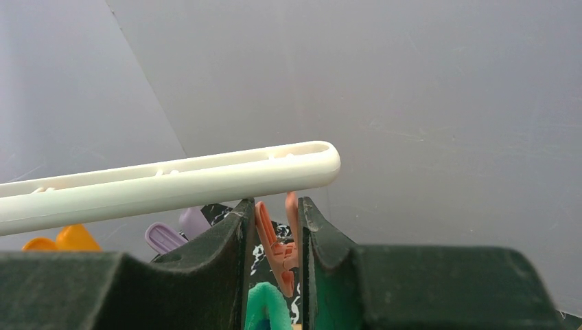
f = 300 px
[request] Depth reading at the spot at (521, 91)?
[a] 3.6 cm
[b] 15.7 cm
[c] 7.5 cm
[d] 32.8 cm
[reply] d
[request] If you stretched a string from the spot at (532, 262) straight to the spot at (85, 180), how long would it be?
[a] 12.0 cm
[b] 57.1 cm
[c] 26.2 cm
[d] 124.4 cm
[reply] b
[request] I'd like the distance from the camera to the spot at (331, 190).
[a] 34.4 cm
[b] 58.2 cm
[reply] b
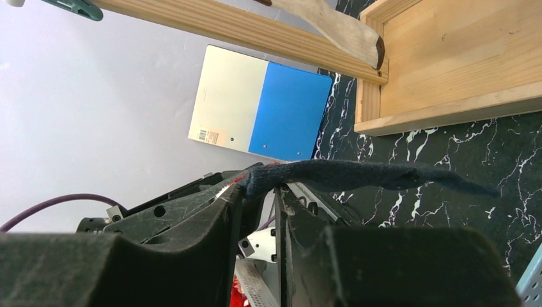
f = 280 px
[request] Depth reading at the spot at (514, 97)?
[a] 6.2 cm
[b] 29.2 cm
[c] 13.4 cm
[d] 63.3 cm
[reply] b
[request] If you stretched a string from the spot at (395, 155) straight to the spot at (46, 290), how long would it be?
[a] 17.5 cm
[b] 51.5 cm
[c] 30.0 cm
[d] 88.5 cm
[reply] b
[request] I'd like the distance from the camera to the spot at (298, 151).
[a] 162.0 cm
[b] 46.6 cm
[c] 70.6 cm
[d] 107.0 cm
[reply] c
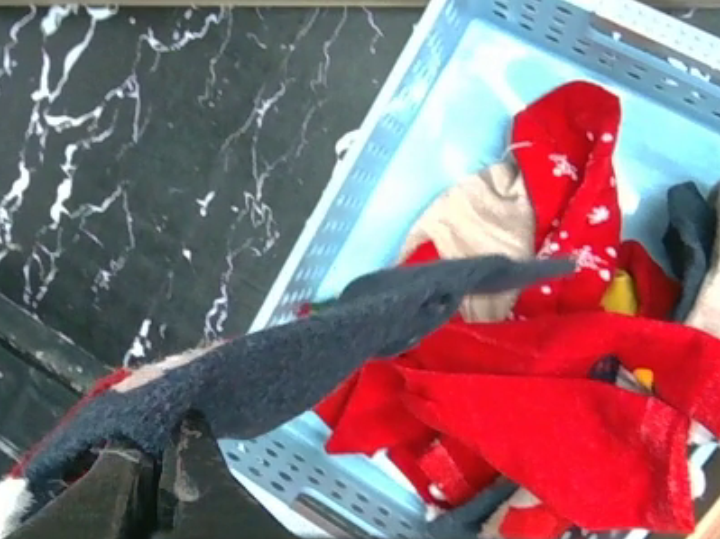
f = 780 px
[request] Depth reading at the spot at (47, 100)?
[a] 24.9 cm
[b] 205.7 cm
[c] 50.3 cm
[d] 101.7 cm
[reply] c
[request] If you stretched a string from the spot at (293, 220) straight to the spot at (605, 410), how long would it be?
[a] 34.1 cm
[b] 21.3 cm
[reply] b
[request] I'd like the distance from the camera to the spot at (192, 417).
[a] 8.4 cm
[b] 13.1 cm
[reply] b
